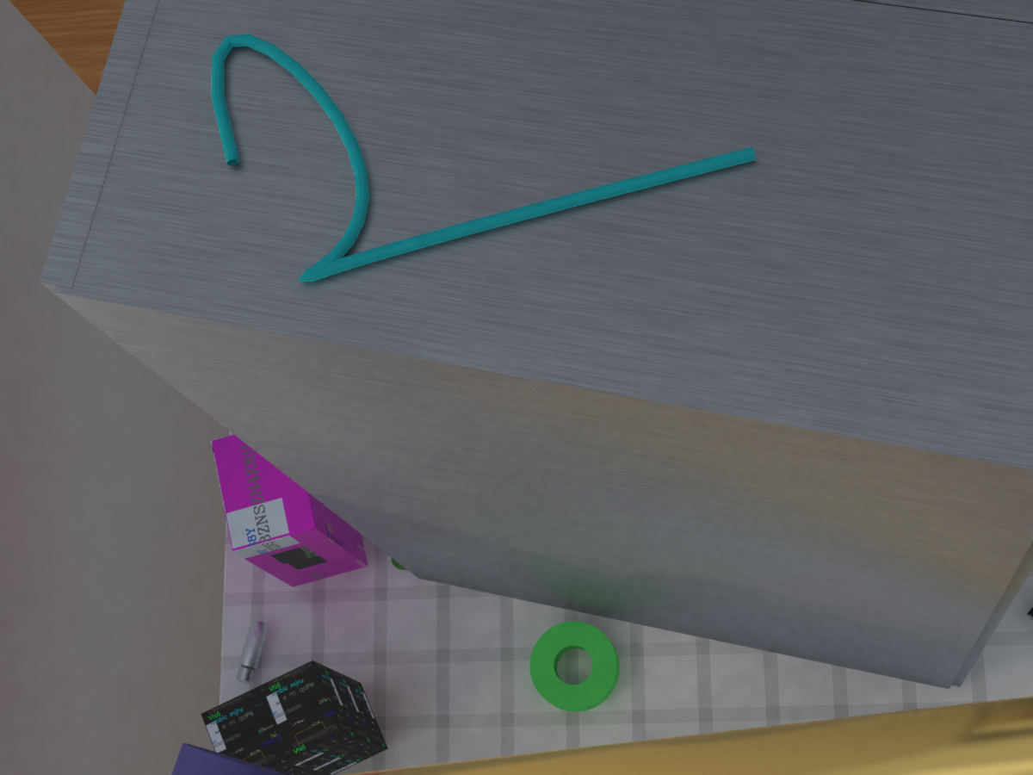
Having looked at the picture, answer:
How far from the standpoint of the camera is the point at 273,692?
53.89 inches

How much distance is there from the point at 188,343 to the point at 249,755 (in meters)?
0.594

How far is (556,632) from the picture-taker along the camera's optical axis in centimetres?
147.9

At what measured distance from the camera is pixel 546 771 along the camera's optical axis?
1095 millimetres

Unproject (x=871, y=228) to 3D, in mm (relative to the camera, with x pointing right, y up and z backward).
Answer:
(149, 67, -755)

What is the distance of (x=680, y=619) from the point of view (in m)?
1.399

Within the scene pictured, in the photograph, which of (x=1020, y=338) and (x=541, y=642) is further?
(x=541, y=642)

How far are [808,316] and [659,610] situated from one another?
2.166ft

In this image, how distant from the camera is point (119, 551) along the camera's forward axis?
6.046 ft

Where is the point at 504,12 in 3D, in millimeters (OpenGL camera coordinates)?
(-6, 169, -811)

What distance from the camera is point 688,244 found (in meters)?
0.767

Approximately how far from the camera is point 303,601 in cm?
154.1

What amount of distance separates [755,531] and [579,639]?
51.8 centimetres

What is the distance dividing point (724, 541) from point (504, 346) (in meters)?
0.306

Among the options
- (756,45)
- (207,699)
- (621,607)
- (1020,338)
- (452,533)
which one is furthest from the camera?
(207,699)

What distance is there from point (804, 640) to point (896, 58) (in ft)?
2.189

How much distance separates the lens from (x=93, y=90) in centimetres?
274.9

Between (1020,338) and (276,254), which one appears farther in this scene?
(276,254)

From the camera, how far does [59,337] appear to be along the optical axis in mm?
1724

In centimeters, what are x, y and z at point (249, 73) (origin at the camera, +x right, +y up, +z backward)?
(-12.2, 14.4, -82.4)

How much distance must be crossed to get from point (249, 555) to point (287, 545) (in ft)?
0.104

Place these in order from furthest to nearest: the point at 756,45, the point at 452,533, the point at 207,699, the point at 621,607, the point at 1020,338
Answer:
1. the point at 207,699
2. the point at 621,607
3. the point at 452,533
4. the point at 756,45
5. the point at 1020,338

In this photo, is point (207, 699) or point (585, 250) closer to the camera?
point (585, 250)
